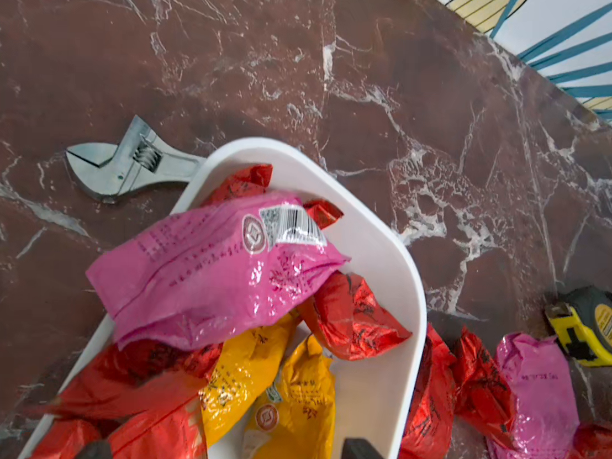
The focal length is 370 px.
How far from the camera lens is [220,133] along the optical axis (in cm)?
26.9

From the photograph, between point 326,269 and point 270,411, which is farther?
point 270,411

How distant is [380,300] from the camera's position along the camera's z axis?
263mm

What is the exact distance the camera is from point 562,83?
2.131 feet

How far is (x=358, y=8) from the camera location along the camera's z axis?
39.7 cm

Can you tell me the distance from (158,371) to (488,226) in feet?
1.261

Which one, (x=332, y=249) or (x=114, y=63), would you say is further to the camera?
(x=114, y=63)

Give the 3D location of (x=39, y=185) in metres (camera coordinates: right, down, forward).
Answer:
(-0.153, -0.024, 0.188)

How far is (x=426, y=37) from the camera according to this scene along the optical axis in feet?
1.481

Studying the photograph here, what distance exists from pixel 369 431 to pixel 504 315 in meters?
0.244

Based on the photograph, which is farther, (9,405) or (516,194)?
(516,194)

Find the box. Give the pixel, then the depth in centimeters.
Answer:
[378, 252], 25.3 centimeters

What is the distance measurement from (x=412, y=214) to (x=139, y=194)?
0.246m

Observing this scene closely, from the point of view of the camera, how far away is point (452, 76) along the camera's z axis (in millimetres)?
462

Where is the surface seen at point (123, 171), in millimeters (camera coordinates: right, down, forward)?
(-109, -33, 206)

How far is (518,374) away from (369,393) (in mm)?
174

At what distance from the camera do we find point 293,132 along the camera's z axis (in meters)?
0.309

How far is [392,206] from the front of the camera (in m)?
0.355
